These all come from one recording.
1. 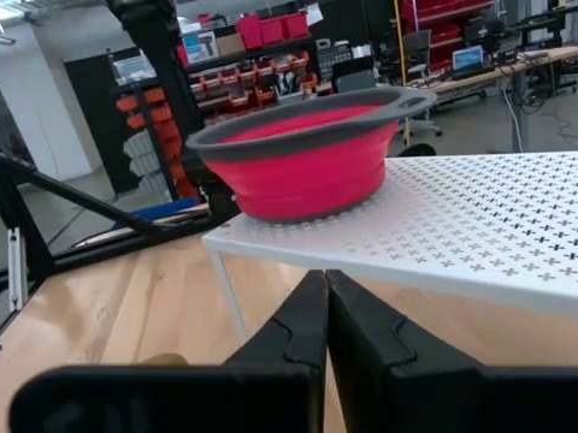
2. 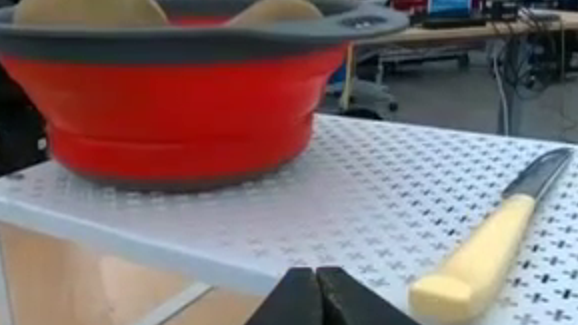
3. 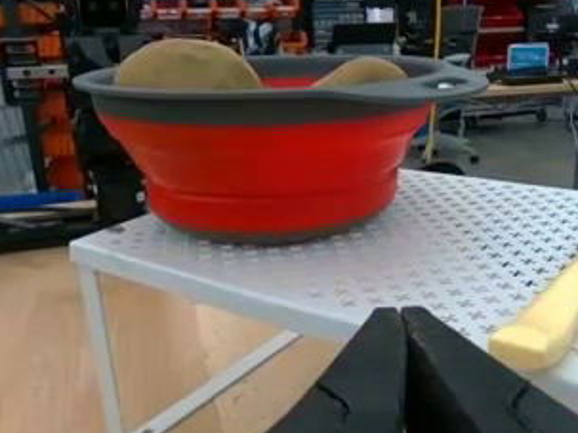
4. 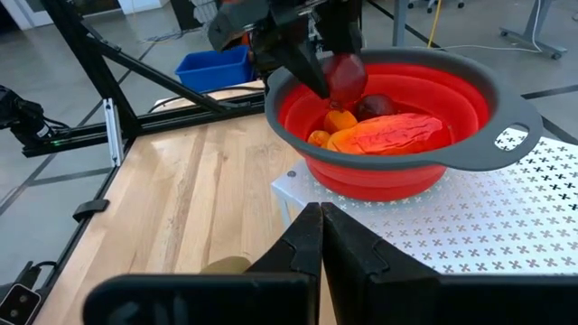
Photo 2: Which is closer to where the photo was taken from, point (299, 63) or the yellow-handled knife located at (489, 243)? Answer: yellow-handled knife located at (489, 243)
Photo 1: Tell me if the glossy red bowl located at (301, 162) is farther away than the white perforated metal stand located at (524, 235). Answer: yes
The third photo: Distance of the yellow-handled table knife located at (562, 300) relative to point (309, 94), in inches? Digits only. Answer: 4.9
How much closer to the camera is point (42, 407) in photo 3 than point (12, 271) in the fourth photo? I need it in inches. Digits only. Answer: 45.7
